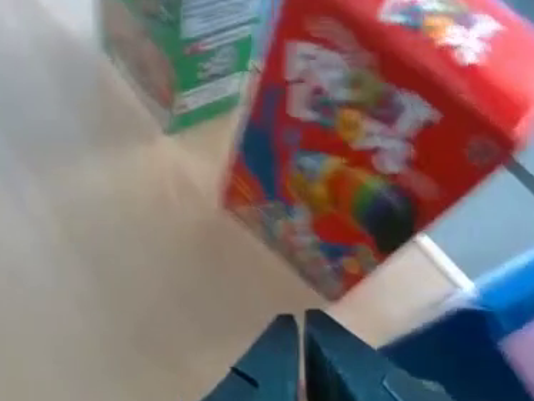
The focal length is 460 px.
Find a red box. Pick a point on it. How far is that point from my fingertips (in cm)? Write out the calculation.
Where the fingertips would meet: at (303, 327), depth: about 10.9 cm
Red box: at (411, 83), depth: about 11.0 cm
Forward = object depth - fingertip depth = 11.0 - 10.9 = 0.1 cm
Right of the fingertips: about 2.6 cm
Down from the fingertips: about -5.8 cm
Total distance = sqrt(forward^2 + right^2 + down^2) = sqrt(0.1^2 + 2.6^2 + (-5.8)^2) = 6.4 cm
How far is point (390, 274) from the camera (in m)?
0.220
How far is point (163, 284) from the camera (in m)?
0.194
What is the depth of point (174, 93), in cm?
19.9
